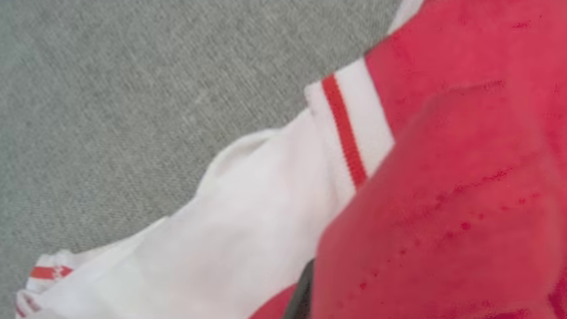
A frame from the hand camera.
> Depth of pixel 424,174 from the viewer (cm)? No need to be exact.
I'd say 8 cm.
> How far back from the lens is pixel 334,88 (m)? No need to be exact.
Its depth is about 0.12 m.
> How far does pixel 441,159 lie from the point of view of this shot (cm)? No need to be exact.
The camera is 8 cm from pixel 441,159.
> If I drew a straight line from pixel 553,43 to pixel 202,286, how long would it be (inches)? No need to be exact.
4 in
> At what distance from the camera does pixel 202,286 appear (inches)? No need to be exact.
Depth: 5 in.
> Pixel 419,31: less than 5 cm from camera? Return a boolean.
False
